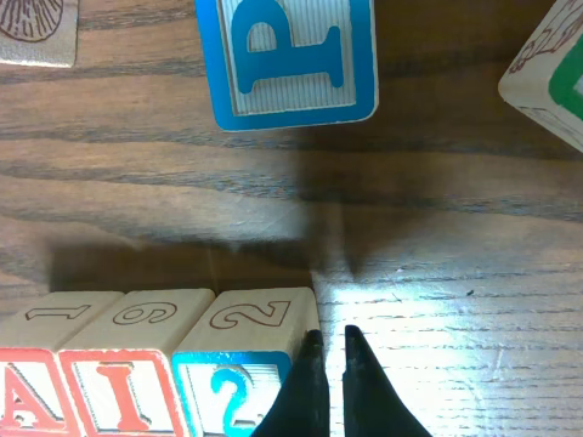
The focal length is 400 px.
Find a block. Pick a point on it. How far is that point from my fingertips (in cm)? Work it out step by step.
Where the fingertips would meet: pixel (322, 361), depth: about 9.5 cm
Block: pixel (287, 47), depth: about 6.7 cm
Forward = object depth - fingertip depth = 6.7 - 9.5 = -2.8 cm
Right of the fingertips: about -0.6 cm
Down from the fingertips: about -6.4 cm
Distance = sqrt(forward^2 + right^2 + down^2) = sqrt((-2.8)^2 + (-0.6)^2 + (-6.4)^2) = 7.0 cm
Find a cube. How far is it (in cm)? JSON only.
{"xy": [238, 350], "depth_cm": 8.9}
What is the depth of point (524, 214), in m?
0.100
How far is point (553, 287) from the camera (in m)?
0.104
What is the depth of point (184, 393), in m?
0.094
